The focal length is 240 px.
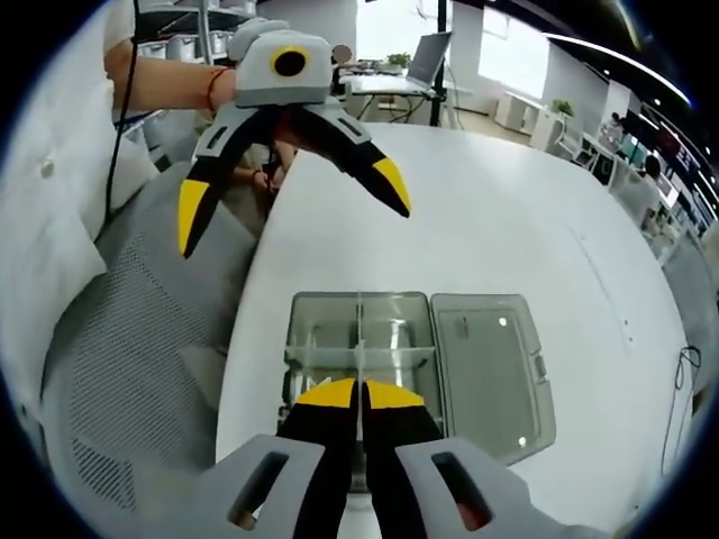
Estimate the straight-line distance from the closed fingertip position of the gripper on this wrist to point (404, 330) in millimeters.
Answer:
106

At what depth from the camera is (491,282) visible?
0.859 feet

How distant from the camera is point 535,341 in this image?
0.596 feet

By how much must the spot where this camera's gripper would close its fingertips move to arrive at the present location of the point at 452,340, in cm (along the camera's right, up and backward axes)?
(7.6, 0.5, -6.6)

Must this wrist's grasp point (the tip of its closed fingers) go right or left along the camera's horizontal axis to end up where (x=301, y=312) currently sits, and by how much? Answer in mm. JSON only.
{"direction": "left", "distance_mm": 56}

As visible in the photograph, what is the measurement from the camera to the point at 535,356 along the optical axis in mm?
175

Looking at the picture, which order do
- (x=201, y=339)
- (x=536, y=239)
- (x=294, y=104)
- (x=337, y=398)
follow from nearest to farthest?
1. (x=337, y=398)
2. (x=294, y=104)
3. (x=201, y=339)
4. (x=536, y=239)

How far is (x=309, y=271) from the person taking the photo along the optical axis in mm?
273

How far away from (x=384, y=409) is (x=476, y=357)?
13.8cm

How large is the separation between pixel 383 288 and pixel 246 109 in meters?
0.220

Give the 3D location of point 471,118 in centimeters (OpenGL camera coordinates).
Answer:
(198.1, 281.1, -324.6)

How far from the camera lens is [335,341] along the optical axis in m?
0.219

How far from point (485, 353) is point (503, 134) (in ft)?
13.927

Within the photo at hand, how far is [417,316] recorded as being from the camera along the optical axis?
0.687 feet

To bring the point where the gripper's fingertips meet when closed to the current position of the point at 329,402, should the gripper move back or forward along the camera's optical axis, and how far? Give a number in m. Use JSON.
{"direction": "back", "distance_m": 0.041}

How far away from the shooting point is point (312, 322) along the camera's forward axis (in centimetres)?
22.9

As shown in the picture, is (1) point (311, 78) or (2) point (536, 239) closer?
(1) point (311, 78)

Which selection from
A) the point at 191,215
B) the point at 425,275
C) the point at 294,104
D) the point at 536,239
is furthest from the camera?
the point at 536,239

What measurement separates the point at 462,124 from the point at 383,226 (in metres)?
3.776

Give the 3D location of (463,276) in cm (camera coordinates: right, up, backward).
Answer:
(12.3, -0.2, -26.7)

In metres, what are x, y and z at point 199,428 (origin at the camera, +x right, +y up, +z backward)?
(-0.158, -0.150, -0.157)

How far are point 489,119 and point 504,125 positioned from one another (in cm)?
48.5

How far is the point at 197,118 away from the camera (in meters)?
0.521

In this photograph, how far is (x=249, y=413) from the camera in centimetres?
17.4

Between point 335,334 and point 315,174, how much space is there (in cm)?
31.3

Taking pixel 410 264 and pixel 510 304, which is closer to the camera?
pixel 510 304

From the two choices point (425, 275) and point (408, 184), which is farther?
point (408, 184)
